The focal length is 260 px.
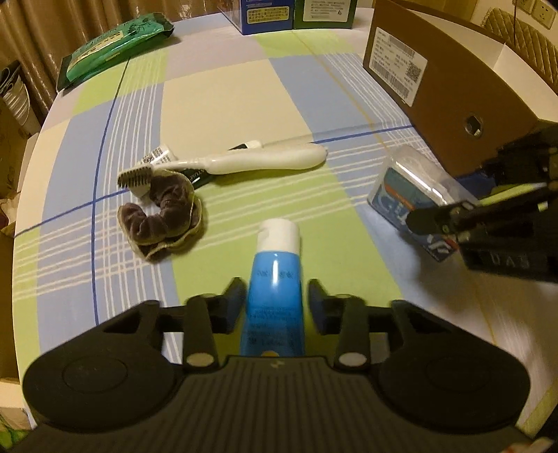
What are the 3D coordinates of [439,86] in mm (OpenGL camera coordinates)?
(158, 134, -191)

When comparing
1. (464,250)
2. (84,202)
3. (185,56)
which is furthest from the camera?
(185,56)

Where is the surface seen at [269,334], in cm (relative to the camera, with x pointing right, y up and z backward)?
(-0.4, -5.8, -12.7)

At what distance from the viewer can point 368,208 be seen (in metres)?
0.200

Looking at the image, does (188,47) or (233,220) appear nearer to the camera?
(233,220)

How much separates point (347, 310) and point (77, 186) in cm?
26.3

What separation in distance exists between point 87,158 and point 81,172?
0.018 m

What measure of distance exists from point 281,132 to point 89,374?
23.5 centimetres

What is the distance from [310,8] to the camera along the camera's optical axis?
33.1 centimetres

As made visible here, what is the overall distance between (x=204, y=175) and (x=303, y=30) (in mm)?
357

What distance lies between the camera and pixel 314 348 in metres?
0.148

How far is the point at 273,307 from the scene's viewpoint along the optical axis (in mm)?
134

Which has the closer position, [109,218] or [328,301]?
[328,301]

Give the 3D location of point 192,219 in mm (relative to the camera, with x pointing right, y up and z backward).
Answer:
(-60, 3, -177)

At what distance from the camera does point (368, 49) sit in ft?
0.903

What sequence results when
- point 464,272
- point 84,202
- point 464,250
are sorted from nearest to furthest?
point 464,250, point 464,272, point 84,202

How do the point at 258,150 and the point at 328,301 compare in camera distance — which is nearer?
the point at 328,301

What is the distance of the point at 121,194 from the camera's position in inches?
7.92

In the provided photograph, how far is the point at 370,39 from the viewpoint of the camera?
0.860 feet

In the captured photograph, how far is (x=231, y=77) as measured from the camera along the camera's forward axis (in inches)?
11.08

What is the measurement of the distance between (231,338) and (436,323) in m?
0.117

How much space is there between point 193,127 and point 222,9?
391 mm

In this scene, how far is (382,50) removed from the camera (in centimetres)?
25.0
